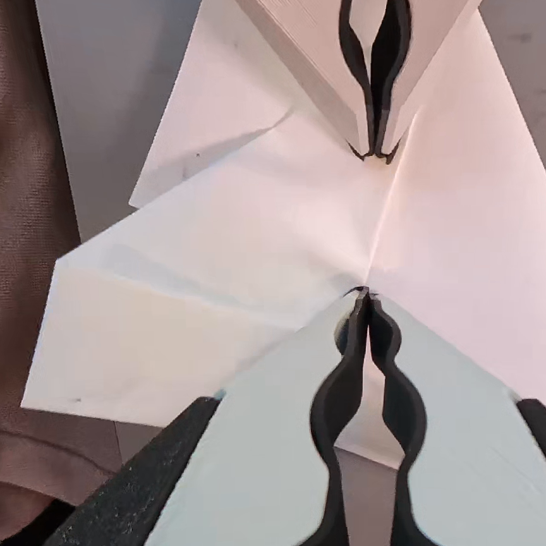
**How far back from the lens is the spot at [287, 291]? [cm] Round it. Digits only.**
15

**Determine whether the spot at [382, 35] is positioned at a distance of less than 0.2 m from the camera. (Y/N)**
Y

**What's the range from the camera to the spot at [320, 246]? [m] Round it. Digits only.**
0.15

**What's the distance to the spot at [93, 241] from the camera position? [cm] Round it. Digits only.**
16

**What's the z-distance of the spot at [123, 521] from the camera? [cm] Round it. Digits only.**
7

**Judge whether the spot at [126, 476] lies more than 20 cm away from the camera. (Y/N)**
N

